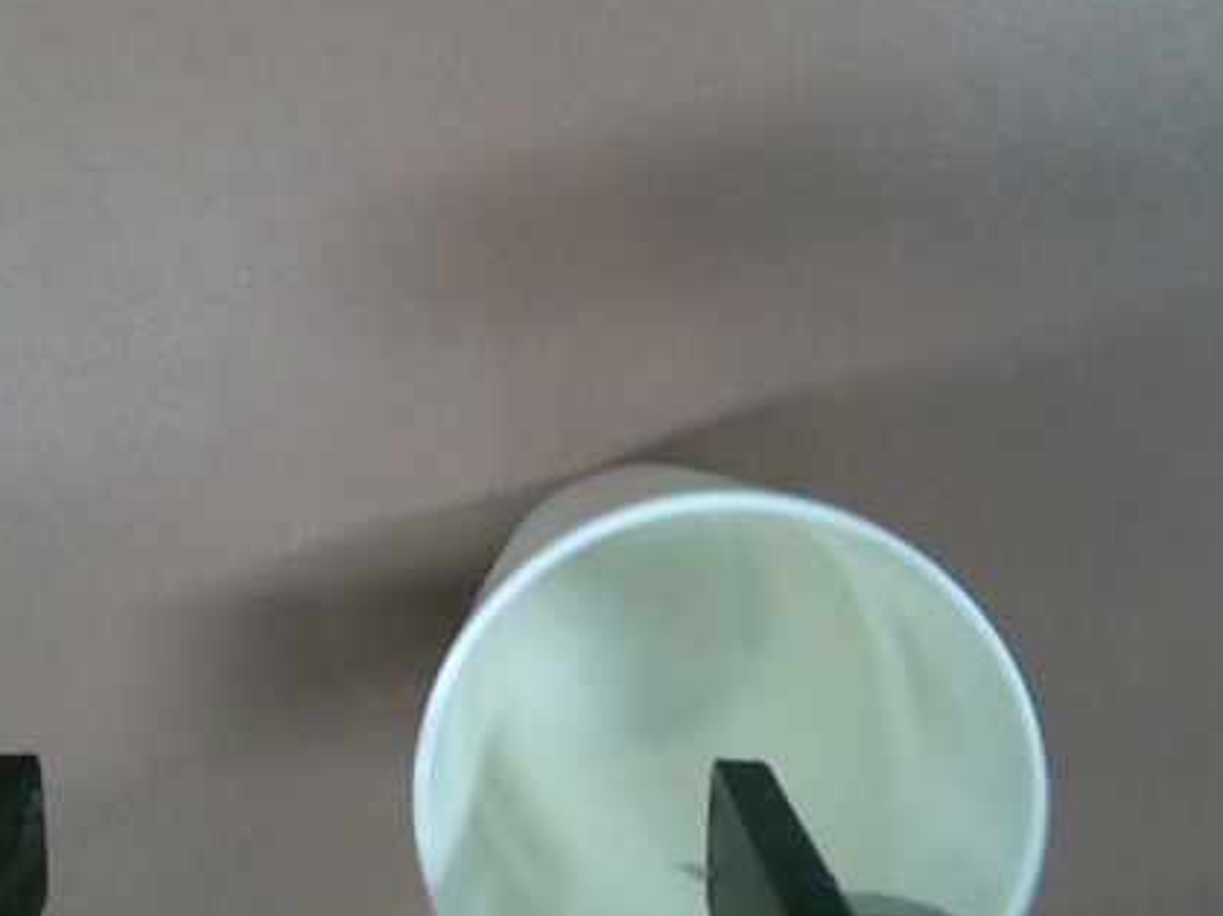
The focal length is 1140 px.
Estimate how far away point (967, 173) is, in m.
0.208
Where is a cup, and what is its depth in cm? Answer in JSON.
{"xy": [666, 622], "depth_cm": 21.8}
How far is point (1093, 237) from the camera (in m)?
0.209
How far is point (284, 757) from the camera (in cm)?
22.4
